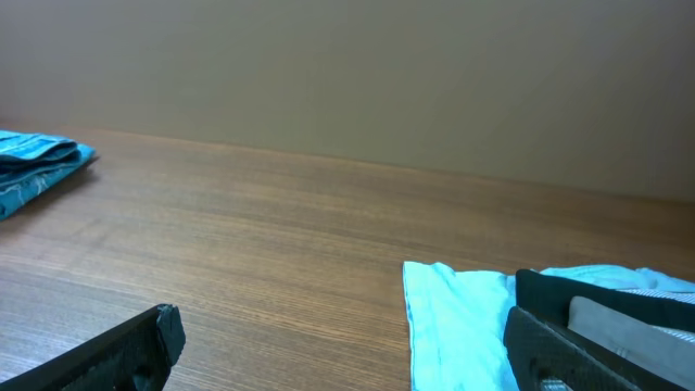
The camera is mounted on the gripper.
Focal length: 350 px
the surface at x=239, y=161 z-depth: 62 cm.
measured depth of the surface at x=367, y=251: 41 cm.
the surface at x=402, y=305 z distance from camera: 34 cm.
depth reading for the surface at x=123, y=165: 58 cm.
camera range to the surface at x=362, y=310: 34 cm.
